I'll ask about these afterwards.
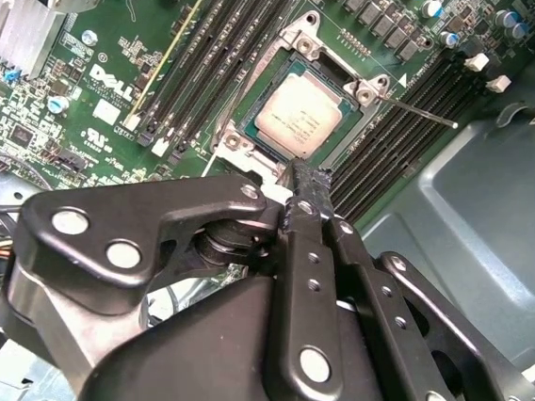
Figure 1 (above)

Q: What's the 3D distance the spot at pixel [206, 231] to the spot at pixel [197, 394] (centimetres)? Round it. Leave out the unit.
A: 6
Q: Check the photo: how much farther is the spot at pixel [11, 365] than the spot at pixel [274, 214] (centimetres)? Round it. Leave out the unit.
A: 10
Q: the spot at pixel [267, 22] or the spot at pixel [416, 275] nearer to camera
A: spot at pixel [416, 275]
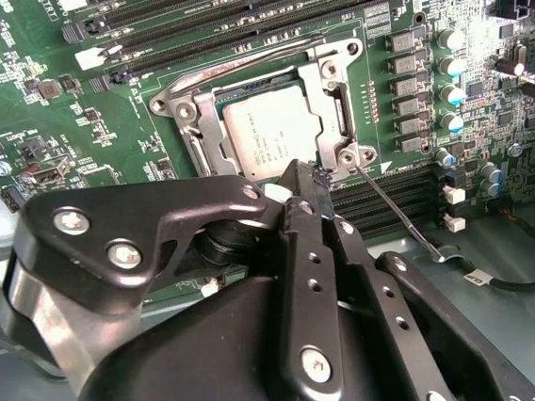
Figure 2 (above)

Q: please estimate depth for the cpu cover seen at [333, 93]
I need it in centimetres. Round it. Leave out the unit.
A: 18
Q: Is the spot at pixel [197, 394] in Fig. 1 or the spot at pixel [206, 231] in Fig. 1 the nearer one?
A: spot at pixel [197, 394] in Fig. 1
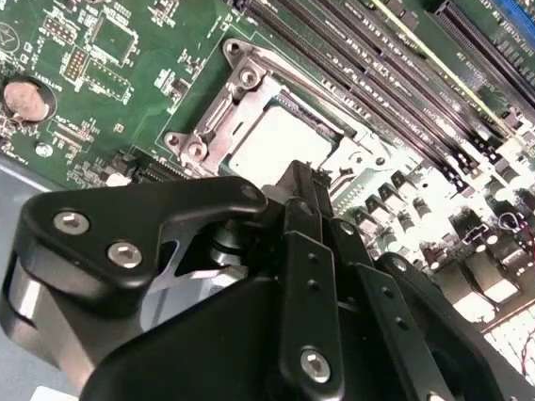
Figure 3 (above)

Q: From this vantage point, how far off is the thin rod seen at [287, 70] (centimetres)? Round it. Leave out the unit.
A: 17
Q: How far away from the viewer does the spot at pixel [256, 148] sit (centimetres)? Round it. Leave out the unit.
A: 19
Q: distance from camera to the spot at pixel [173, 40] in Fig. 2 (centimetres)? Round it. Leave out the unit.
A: 16
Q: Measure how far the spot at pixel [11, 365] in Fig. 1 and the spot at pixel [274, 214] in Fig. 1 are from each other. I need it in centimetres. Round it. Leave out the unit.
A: 21
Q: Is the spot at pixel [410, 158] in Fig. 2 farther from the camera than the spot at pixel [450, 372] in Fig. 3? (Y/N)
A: Y
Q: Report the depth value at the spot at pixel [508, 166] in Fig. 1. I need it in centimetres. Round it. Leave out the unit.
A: 20
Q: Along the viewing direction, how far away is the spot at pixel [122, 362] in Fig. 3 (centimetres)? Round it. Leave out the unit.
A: 6
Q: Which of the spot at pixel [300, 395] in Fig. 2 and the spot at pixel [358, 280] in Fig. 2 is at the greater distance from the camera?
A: spot at pixel [358, 280] in Fig. 2
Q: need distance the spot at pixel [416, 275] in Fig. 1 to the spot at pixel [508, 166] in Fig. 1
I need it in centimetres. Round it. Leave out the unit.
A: 12
